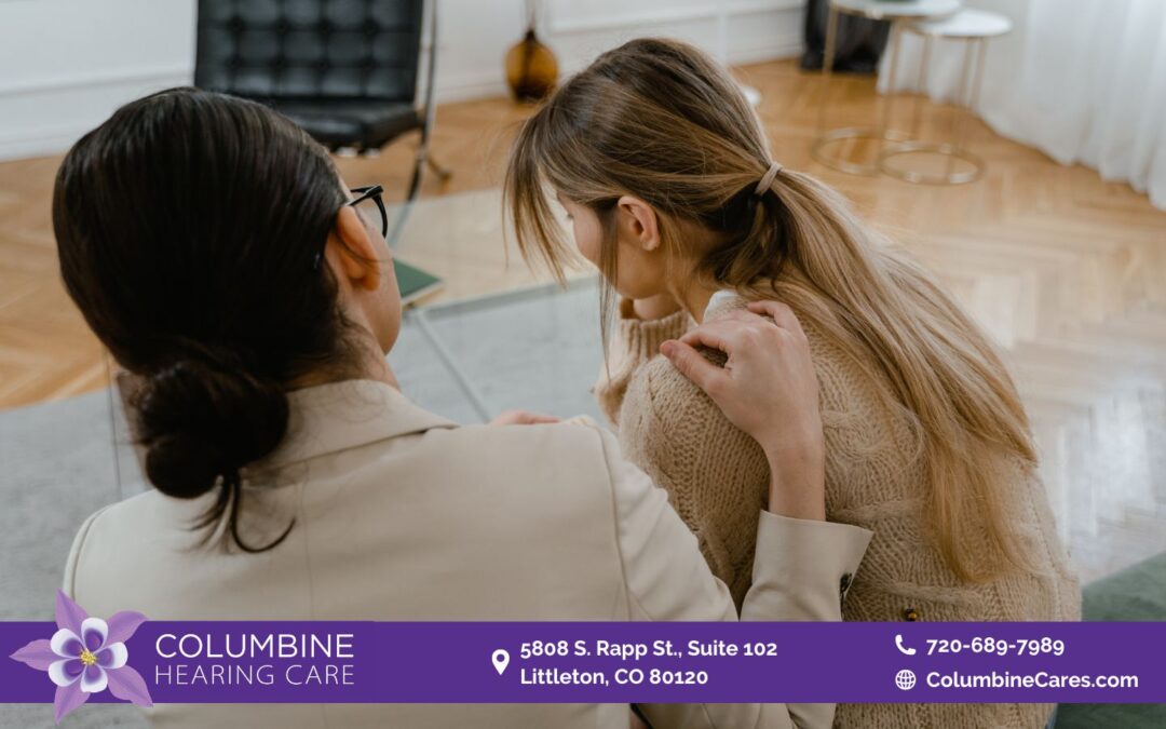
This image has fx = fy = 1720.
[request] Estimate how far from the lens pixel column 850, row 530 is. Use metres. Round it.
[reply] approximately 1.5 m
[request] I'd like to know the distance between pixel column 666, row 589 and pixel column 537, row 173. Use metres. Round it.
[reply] approximately 0.6 m
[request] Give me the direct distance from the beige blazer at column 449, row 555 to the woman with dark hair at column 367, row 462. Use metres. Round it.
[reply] approximately 0.1 m
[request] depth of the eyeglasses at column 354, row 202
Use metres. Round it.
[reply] approximately 1.3 m
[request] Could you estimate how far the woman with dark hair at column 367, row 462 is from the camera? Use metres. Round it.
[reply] approximately 1.2 m
